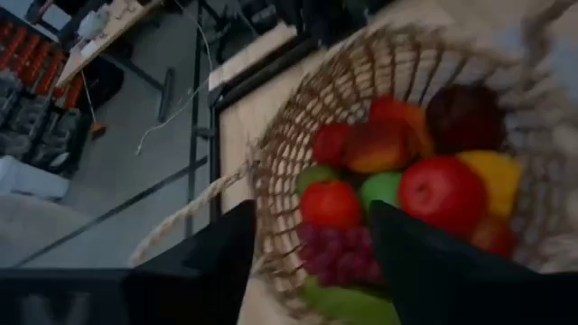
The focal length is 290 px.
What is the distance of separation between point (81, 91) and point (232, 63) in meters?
4.370

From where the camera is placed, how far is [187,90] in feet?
10.181

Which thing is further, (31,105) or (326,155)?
(31,105)

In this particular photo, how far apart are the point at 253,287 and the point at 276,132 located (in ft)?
1.004

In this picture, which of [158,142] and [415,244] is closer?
[415,244]

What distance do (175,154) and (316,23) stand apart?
8.461 ft

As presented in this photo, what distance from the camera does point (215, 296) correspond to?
0.064 meters

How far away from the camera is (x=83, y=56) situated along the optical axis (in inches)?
99.61

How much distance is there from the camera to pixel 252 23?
0.450 meters

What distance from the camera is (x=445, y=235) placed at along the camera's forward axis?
78mm

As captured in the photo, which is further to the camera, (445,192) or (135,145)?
(135,145)

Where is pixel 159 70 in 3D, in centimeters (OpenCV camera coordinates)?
(-167.6, -120.1, 369.1)

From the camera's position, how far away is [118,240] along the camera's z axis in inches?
102.43

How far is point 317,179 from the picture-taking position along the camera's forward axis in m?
0.354

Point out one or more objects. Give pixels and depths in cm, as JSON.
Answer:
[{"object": "produce", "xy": [442, 191], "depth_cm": 26.8}]

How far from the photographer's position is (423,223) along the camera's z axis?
0.086 m

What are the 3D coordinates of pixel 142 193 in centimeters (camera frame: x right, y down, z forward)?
(-138.7, 26.2, 270.5)

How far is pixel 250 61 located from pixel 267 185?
57.9 centimetres
